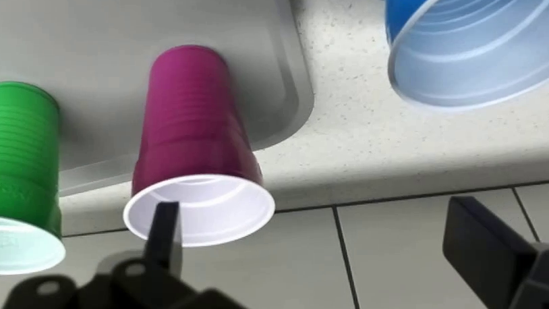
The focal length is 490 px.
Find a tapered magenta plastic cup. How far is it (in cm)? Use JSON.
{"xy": [197, 166], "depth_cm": 27.0}
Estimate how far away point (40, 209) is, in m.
0.31
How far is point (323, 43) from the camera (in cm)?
35.9
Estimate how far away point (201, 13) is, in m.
0.32
